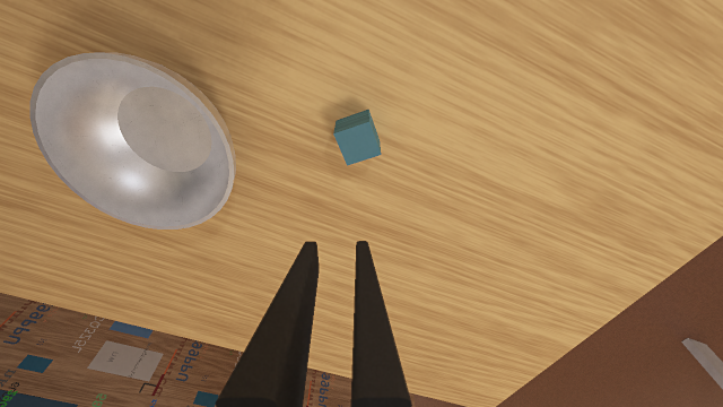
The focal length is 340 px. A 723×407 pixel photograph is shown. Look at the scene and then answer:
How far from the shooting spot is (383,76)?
0.224 metres

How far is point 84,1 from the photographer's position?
0.201 m

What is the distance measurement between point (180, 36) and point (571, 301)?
0.405 metres

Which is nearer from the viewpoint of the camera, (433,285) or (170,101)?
(170,101)

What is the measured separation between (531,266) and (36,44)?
409 mm

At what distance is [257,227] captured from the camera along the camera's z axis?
294mm

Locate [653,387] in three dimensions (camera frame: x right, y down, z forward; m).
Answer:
(1.426, 0.896, 1.662)

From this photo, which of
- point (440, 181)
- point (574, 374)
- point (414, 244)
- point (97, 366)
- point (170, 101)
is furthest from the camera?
point (574, 374)

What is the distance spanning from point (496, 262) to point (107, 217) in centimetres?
34.4

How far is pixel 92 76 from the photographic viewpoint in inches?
8.10

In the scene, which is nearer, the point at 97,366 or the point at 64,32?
the point at 64,32

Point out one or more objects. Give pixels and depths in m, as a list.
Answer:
- bowl (133, 139): 0.245 m
- cube (357, 137): 0.221 m

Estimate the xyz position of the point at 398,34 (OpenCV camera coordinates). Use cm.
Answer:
(2.3, -10.4, 21.0)

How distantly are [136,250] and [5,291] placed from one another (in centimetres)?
16.1

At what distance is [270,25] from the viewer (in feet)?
0.681

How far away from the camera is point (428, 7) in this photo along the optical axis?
202 millimetres

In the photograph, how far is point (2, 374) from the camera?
45.3 centimetres

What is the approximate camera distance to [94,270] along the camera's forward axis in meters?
0.324
